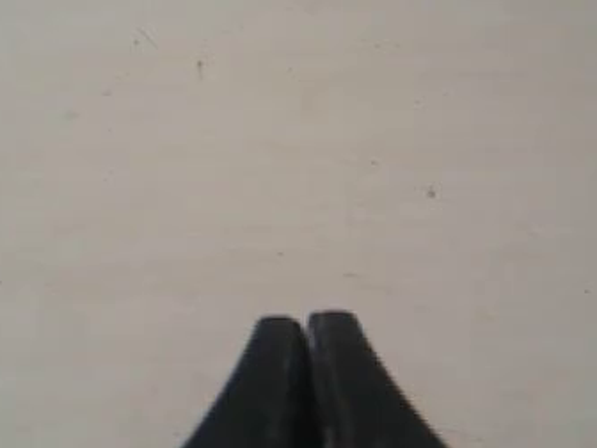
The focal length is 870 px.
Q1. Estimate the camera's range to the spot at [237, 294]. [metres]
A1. I'd say 0.368 metres.

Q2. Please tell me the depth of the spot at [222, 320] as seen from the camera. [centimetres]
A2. The depth is 35.7 centimetres.

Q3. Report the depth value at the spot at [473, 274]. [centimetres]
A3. Depth: 36.7 centimetres.

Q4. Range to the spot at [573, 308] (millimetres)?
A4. Depth: 350 millimetres.

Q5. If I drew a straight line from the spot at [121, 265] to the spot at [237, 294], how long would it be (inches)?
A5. It comes to 2.2 inches.

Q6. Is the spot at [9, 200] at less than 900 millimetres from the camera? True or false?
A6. True

